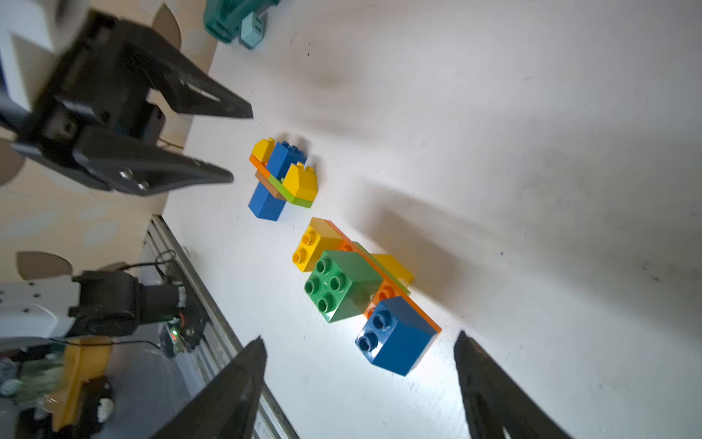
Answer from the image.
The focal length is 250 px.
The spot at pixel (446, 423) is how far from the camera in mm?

Depth: 192 millimeters.

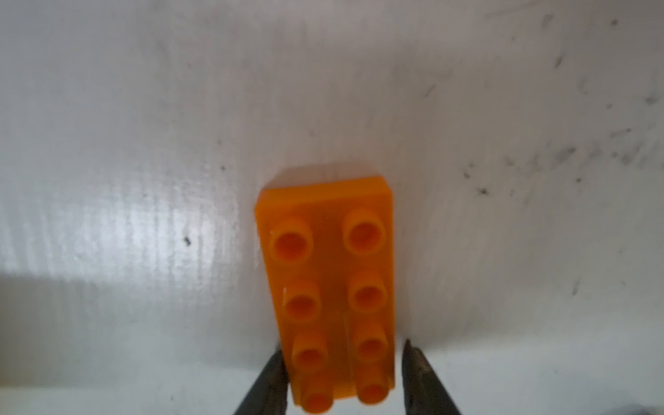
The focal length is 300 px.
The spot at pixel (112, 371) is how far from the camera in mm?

Depth: 92 millimeters.

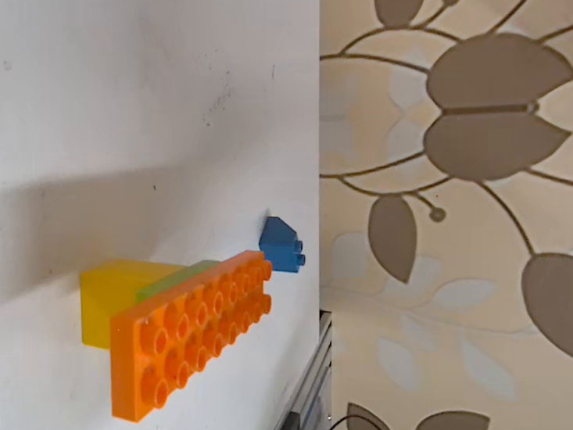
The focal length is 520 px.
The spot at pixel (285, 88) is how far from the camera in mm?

Depth: 501 millimeters.

